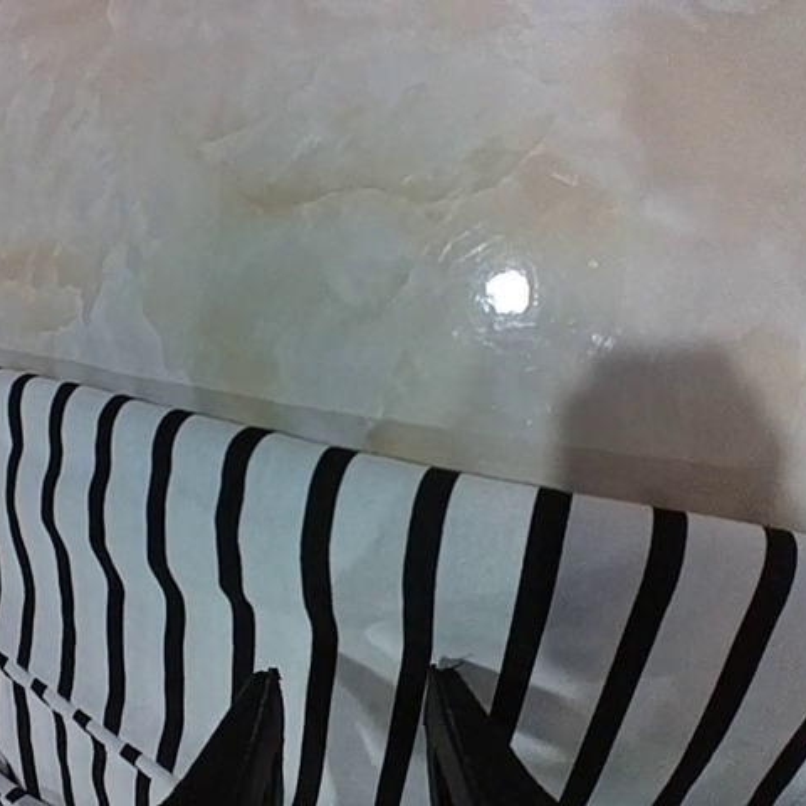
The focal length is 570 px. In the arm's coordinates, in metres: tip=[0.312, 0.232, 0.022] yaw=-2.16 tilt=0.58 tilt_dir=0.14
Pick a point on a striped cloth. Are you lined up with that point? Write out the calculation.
Striped cloth: pixel (69, 563)
Spot straight below the gripper: (370, 676)
Offset right in the picture ≈ -0.083 m
Offset up in the picture ≈ 0.012 m
Picture right, in the arm's axes = (cos(yaw), sin(yaw)) = (cos(-2.16), sin(-2.16)) = (-0.556, -0.831)
Picture up, in the arm's axes = (-sin(yaw), cos(yaw)) = (0.831, -0.556)
Move = offset right × picture right + offset up × picture up = -0.083 × (-0.556, -0.831) + 0.012 × (0.831, -0.556) = (0.056, 0.062) m
New position = tip + move = (0.312, 0.232) + (0.056, 0.062) = (0.368, 0.294) m
Length of the move = √(0.056² + 0.062²) = 0.084 m
Lined up (within 0.02 m)? 0.084 ≥ 0.02, so no
